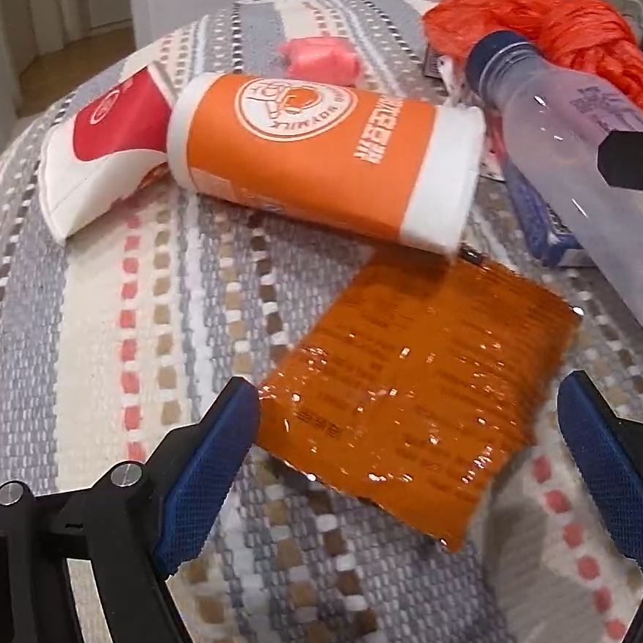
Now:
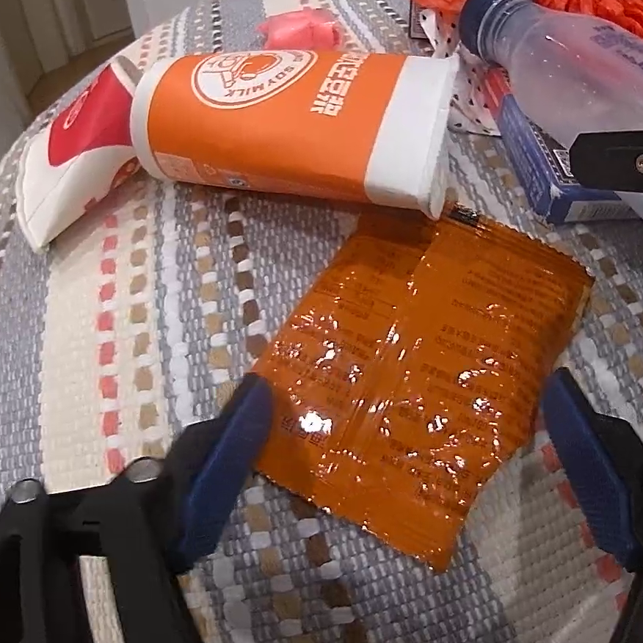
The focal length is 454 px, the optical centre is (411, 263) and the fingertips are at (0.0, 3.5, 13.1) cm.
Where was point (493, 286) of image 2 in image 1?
[495, 314]
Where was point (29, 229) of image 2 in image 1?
[52, 220]
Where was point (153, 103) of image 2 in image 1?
[194, 119]
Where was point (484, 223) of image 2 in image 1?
[488, 263]
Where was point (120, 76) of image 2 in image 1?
[160, 85]
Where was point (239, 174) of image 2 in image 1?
[277, 202]
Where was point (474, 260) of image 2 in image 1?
[479, 291]
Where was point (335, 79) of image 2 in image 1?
[376, 127]
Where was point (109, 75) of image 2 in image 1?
[144, 81]
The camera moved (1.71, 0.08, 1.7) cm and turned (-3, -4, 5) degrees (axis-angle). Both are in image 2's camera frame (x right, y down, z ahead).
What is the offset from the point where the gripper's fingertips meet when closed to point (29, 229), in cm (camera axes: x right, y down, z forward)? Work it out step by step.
Match in image 1: (52, 220)
Lens distortion: too large to triangulate
Depth ≈ 13.6 cm
Right of the camera ≈ -15.6 cm
Down from the camera ≈ -1.4 cm
From the fingertips = (right, down, depth) - fingertips = (-15.6, -1.4, 13.6) - (0.0, 3.5, 13.1) = (-15.6, -4.9, 0.5) cm
Between the fingers? no
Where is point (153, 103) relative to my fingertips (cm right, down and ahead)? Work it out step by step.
Match in image 1: (194, 119)
Lens distortion: too large to triangulate
Depth ≈ 14.2 cm
Right of the camera ≈ -9.7 cm
Down from the camera ≈ -6.0 cm
From the fingertips = (right, down, depth) - fingertips = (-9.7, -6.0, 14.2) - (0.0, 3.5, 13.1) = (-9.7, -9.5, 1.1) cm
Between the fingers? no
